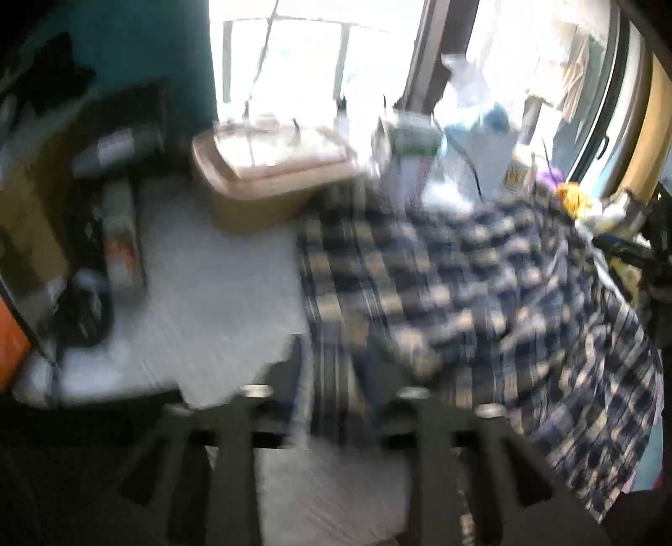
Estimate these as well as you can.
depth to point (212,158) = 193 millimetres
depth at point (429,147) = 236 millimetres
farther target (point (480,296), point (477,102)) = point (477,102)
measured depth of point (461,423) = 60 millimetres
